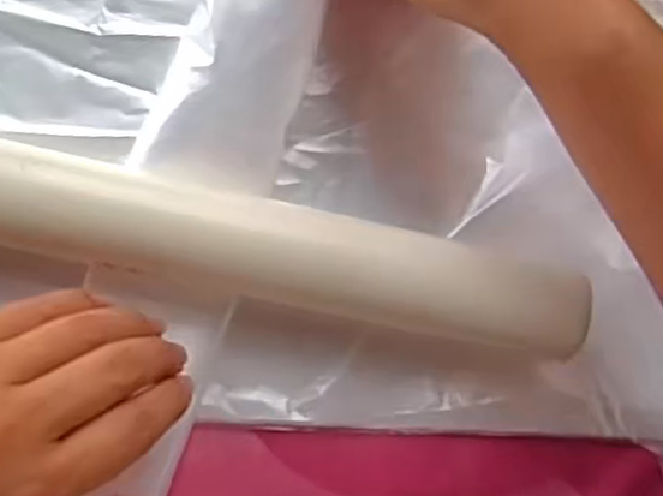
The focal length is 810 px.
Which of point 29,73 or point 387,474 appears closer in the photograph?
point 29,73

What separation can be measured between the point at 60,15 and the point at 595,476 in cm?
30.1

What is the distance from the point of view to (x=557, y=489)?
372 millimetres

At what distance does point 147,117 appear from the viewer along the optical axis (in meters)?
0.32

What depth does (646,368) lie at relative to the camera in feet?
1.23

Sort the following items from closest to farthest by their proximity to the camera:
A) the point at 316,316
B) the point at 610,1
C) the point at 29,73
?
the point at 610,1, the point at 29,73, the point at 316,316

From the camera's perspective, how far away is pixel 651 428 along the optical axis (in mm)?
379

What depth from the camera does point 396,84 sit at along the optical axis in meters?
0.35

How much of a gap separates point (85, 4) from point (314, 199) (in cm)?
12.6

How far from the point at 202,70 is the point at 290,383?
139 millimetres

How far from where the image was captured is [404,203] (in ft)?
1.16

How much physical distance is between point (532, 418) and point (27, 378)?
0.23m

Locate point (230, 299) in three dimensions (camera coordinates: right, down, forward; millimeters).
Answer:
(-43, 21, 333)

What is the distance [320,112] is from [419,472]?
0.525ft

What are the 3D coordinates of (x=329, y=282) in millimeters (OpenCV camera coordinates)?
(-2, 14, 339)

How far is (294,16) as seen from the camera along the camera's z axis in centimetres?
32.0

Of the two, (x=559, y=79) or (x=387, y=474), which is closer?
(x=559, y=79)

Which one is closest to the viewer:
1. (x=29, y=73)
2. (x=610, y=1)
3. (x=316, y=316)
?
(x=610, y=1)

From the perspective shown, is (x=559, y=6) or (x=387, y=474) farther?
(x=387, y=474)

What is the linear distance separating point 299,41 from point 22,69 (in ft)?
0.37

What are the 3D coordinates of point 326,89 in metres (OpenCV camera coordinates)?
(-0.003, -0.068, 0.344)

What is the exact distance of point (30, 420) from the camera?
23.4 centimetres

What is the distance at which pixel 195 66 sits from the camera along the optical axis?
1.041 ft
